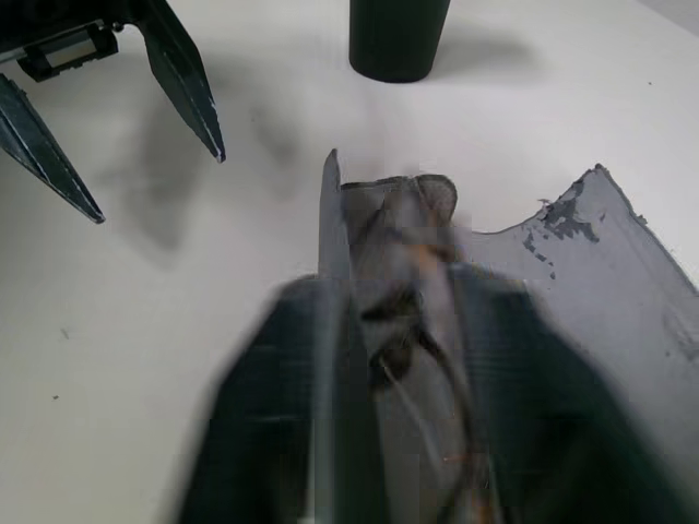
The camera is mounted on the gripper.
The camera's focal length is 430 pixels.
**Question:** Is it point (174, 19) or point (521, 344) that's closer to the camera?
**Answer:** Point (521, 344).

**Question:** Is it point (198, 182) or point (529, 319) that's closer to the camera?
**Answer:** Point (529, 319).

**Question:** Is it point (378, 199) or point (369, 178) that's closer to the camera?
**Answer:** Point (378, 199).

